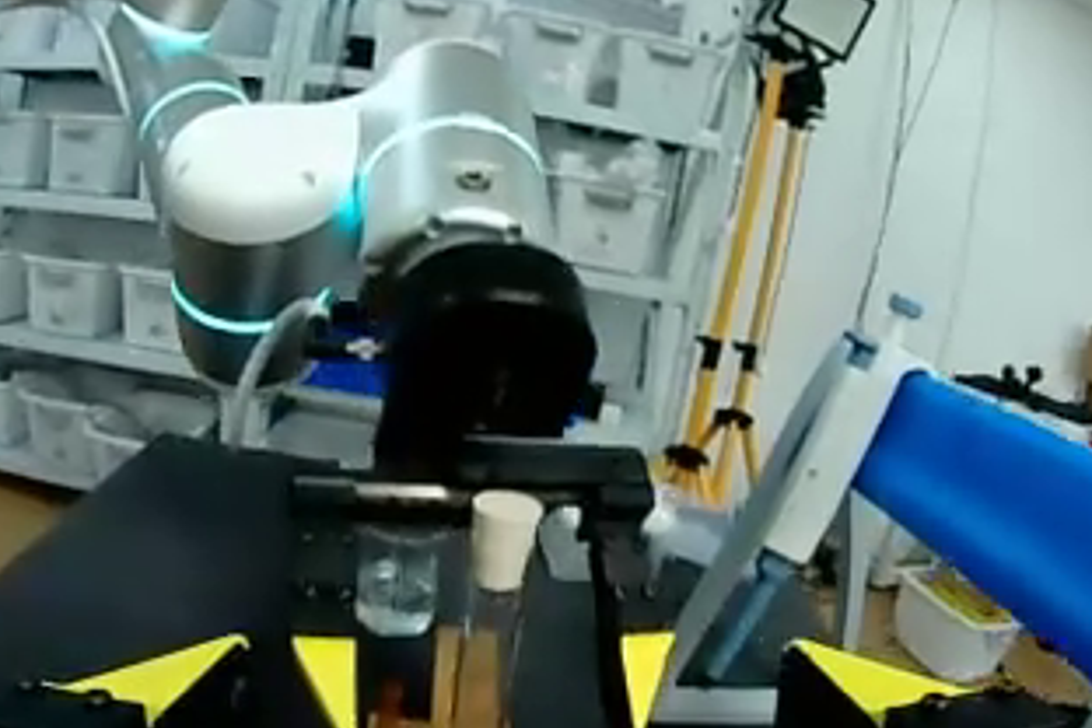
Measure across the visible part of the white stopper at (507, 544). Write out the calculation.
Physical size ~ 3.0 cm
Opposite edges: (507, 491), (507, 589)
Size in pixels = 589 - 491 = 98 px
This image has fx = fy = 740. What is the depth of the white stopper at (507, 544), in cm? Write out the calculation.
Distance = focal length * physical size / size in pixels = 740 * 3.0 / 98 = 22.7 cm
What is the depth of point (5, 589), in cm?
42.6
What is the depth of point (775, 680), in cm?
51.6
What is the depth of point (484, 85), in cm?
38.4
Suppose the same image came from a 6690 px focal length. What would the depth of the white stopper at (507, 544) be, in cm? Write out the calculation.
Distance = focal length * physical size / size in pixels = 6690 * 3.0 / 98 = 204.8 cm
